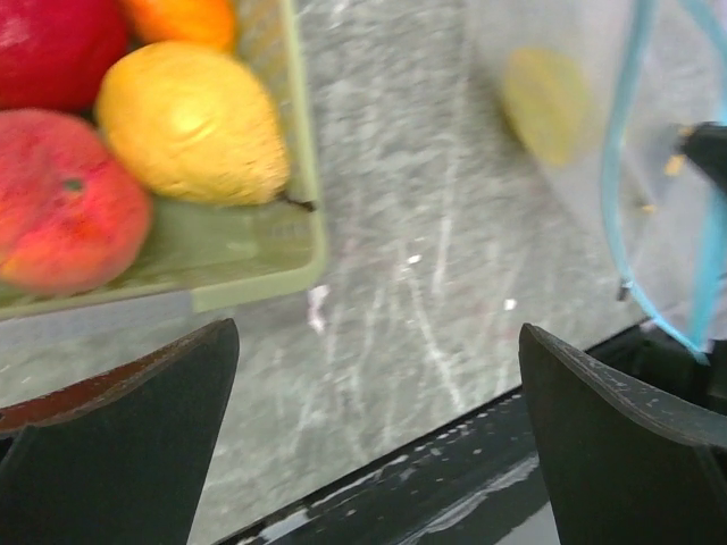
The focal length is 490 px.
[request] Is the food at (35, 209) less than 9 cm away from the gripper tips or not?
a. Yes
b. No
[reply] b
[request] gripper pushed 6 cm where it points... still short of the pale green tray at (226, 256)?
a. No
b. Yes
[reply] b
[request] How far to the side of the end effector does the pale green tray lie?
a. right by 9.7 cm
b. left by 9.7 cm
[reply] b
